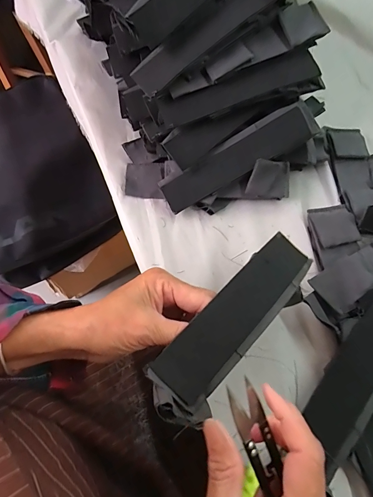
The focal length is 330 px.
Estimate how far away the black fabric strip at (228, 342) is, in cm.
26.0
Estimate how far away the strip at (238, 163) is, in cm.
38.6
